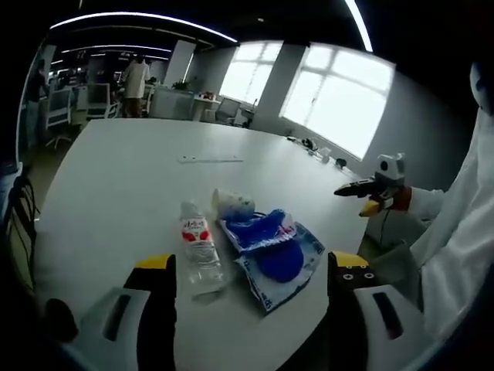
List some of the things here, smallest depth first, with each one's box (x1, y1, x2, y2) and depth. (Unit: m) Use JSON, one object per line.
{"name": "clear plastic bottle", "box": [181, 202, 225, 294], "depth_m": 0.196}
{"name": "blue plastic package", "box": [235, 223, 325, 313], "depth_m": 0.224}
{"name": "white paper cup", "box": [212, 189, 255, 220], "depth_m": 0.312}
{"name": "blue plastic package", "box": [219, 209, 296, 254], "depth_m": 0.315}
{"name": "office chair", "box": [149, 87, 195, 120], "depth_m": 1.335}
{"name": "office chair", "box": [205, 97, 241, 126], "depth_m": 3.010}

